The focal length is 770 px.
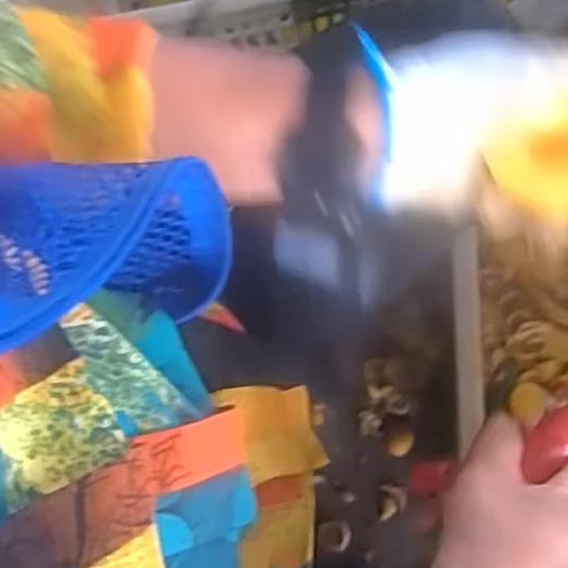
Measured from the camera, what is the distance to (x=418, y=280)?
0.799 m

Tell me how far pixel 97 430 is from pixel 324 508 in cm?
57.6

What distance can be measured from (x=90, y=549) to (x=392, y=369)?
1.945ft

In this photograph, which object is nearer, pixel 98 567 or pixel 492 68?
pixel 98 567

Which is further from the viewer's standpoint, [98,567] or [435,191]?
[435,191]

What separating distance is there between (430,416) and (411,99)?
1.683 ft

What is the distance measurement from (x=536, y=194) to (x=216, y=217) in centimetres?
14.8

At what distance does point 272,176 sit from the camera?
0.342 meters

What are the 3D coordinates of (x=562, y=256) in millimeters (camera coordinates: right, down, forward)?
(232, -23, 612)

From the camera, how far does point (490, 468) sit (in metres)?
0.340

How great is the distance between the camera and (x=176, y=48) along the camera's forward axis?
0.336 meters

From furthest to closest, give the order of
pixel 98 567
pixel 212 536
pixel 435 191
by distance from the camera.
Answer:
pixel 435 191 → pixel 212 536 → pixel 98 567

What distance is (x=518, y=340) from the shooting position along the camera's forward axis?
22.55 inches

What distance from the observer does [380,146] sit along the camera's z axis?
323 millimetres

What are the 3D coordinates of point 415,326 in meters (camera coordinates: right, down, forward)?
(0.140, 0.044, 0.797)

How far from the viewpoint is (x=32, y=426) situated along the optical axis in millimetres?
241

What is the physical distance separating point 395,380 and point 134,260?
1.667 feet

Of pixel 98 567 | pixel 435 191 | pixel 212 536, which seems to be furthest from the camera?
pixel 435 191

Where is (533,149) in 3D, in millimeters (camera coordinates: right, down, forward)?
(114, -61, 331)

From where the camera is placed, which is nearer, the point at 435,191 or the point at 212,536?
the point at 212,536

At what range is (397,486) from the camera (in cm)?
77.6

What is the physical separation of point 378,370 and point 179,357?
0.494m

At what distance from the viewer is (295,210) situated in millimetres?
349
